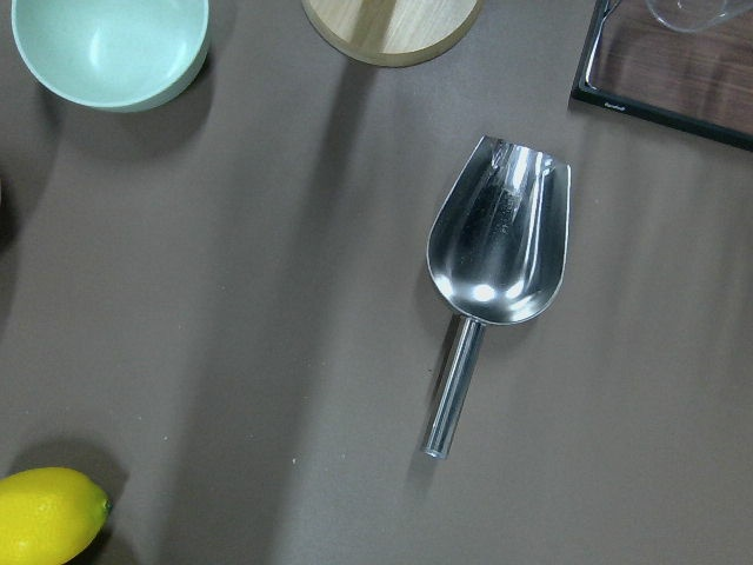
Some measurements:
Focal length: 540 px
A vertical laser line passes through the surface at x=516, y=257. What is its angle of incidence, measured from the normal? 12°
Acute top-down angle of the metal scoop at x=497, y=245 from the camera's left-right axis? 77°
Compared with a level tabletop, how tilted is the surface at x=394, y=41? 2°
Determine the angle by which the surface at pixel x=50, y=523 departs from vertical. 63°
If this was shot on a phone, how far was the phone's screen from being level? 4°
